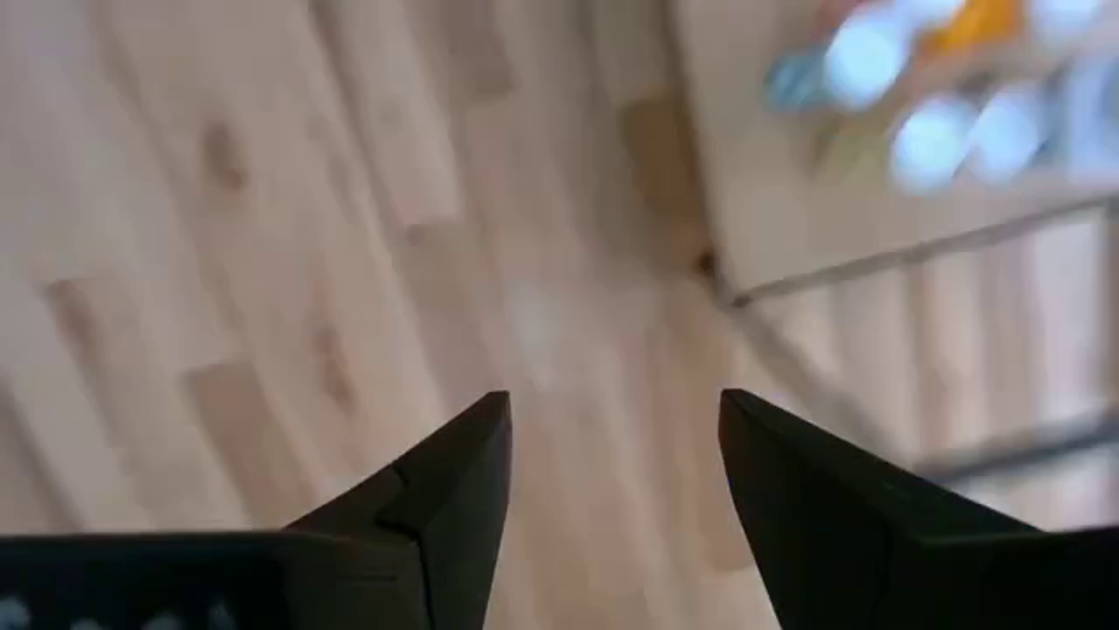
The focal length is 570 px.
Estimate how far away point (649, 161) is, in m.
0.283
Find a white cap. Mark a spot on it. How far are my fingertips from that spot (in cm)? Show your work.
Where the fingertips would meet: pixel (625, 413), depth: about 10.9 cm
White cap: pixel (931, 140), depth: about 19.2 cm
Forward = object depth - fingertip depth = 19.2 - 10.9 = 8.3 cm
Right of the fingertips: about 11.3 cm
Down from the fingertips: about -7.9 cm
Distance = sqrt(forward^2 + right^2 + down^2) = sqrt(8.3^2 + 11.3^2 + (-7.9)^2) = 16.1 cm
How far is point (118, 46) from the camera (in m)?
0.262
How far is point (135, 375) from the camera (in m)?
0.299
